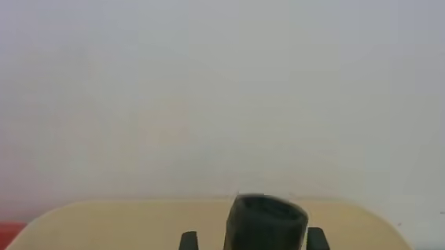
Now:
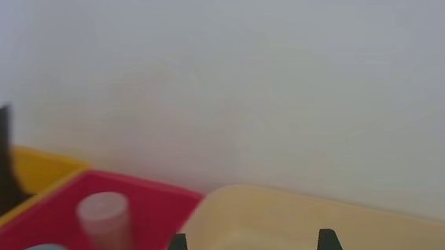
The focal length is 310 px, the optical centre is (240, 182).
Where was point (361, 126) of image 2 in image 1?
[197, 107]
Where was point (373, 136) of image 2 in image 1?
[213, 117]
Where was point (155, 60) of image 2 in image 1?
out of view
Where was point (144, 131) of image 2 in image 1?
out of view
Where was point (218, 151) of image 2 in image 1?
[38, 162]
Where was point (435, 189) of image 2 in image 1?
[288, 165]
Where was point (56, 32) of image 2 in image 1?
out of view
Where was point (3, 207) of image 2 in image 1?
out of view
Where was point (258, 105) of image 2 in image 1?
[70, 98]
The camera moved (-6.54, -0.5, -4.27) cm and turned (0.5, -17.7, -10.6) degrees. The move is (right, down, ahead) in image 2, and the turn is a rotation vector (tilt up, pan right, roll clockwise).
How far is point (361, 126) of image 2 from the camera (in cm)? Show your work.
Same point in image 1: (197, 107)
Lens distortion: small
Corrected for the turn = (197, 107) rotated by (-0.5, 17.7, 10.6) degrees = (308, 111)
Parallax in x = 308 − 361 = -53 px
Pixels from centre = 308 − 240 = 68 px
Depth = (focal length × move right − pixels from centre × move ahead) ÷ parallax = (310 × (-6.54) − 68 × (-4.27)) ÷ (-53) = (-2027.4 − (-290.36)) ÷ (-53) = -1737.04 ÷ (-53) = 32.8 cm
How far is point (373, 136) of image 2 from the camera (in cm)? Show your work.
Same point in image 1: (213, 117)
Lens distortion: small
Corrected for the turn = (213, 117) rotated by (-0.5, 17.7, 10.6) degrees = (322, 123)
Parallax in x = 322 − 373 = -51 px
Pixels from centre = 322 − 240 = 82 px
Depth = (focal length × move right − pixels from centre × move ahead) ÷ parallax = (310 × (-6.54) − 82 × (-4.27)) ÷ (-51) = (-2027.4 − (-350.14)) ÷ (-51) = -1677.26 ÷ (-51) = 32.9 cm
